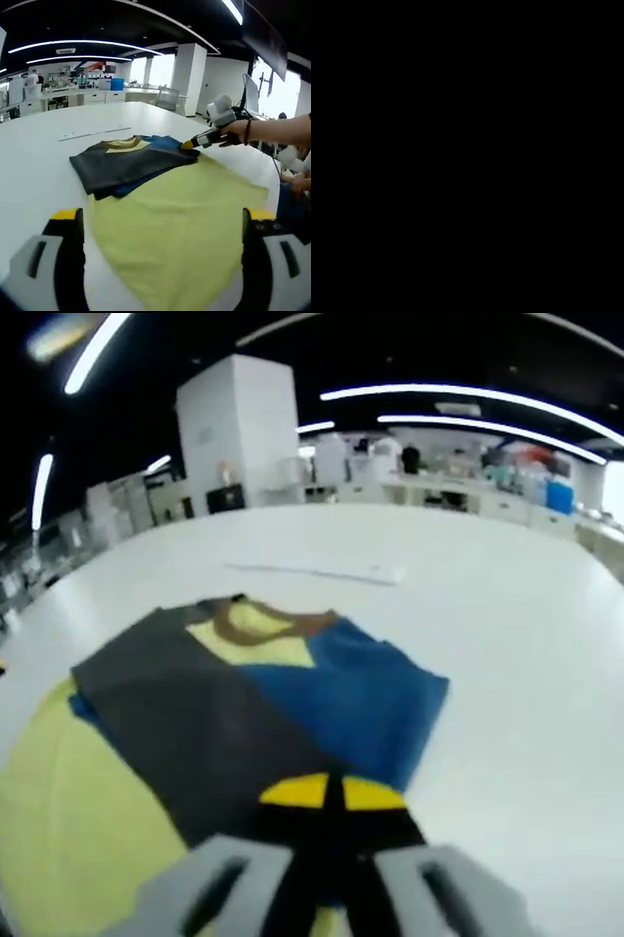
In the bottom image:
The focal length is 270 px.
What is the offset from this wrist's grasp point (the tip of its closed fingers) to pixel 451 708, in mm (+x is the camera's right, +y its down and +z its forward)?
(64, -18, 20)

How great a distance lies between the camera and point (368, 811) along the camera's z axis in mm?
74

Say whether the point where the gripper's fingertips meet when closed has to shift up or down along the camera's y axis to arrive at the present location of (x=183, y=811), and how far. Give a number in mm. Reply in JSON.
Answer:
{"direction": "down", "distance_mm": 26}

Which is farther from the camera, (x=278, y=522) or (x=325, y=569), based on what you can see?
(x=278, y=522)

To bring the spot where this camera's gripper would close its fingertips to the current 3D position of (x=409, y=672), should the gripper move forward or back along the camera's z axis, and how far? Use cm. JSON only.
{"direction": "forward", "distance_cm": 4.8}

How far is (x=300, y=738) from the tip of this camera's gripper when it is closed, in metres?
0.031

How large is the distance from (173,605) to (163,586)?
112mm

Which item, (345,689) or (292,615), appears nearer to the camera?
(345,689)

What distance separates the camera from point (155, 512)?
5.135 meters

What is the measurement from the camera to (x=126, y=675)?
20.4 cm

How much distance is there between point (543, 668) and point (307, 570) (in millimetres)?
288

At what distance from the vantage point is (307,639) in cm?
21.8

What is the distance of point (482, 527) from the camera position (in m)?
0.503

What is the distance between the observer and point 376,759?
0.120 meters

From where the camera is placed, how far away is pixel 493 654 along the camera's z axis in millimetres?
173

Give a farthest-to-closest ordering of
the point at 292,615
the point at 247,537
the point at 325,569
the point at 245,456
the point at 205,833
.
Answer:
the point at 245,456 → the point at 247,537 → the point at 325,569 → the point at 292,615 → the point at 205,833

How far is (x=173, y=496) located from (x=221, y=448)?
303.5 cm

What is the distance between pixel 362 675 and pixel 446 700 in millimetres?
57

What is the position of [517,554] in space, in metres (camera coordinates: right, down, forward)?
(0.332, -0.126, 0.347)

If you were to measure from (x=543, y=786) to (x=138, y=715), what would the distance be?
0.258m

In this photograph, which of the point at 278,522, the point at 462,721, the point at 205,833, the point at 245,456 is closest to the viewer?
the point at 205,833

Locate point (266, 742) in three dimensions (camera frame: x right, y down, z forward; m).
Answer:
(-0.026, 0.063, 0.136)

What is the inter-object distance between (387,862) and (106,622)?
0.450m

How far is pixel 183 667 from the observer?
203mm

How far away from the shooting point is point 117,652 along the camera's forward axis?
243 mm

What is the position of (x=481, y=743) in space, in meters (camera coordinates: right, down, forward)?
(0.091, 0.063, 0.116)

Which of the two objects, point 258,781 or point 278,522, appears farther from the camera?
point 278,522
